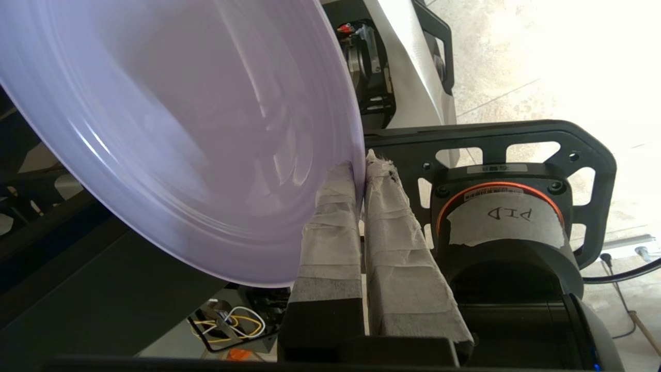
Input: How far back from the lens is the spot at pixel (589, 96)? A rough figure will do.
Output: Roughly 84 cm from the viewpoint.
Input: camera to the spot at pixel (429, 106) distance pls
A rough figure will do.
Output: 74 cm from the camera.
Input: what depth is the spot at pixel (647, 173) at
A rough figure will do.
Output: It's about 93 cm away.
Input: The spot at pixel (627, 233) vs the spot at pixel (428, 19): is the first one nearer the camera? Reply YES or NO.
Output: NO
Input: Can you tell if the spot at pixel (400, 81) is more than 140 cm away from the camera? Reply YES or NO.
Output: NO
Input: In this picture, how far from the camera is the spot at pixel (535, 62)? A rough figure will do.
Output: It's roughly 83 cm from the lens.
